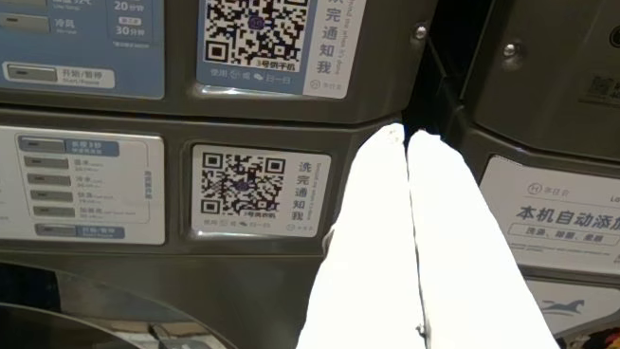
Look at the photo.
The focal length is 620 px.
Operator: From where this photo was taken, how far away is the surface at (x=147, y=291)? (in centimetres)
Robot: It's about 53.2 cm away.
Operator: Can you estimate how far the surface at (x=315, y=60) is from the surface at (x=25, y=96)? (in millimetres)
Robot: Looks like 184 mm.
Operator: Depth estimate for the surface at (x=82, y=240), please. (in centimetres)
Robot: 48.4 cm or so.
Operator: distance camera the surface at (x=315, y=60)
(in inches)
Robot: It's about 16.0 in away.
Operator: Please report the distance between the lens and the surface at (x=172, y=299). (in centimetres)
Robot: Estimated at 54.1 cm.
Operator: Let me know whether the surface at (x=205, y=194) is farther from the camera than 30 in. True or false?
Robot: False.
